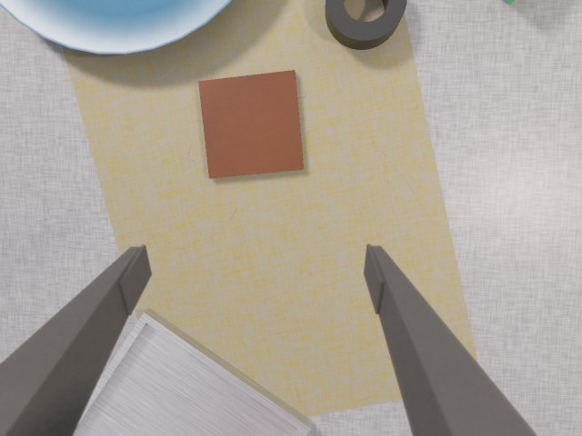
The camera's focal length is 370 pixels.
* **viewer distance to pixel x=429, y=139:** 0.29m
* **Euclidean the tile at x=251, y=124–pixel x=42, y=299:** 0.24m
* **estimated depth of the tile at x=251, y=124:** 0.29m
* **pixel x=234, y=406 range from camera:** 0.32m
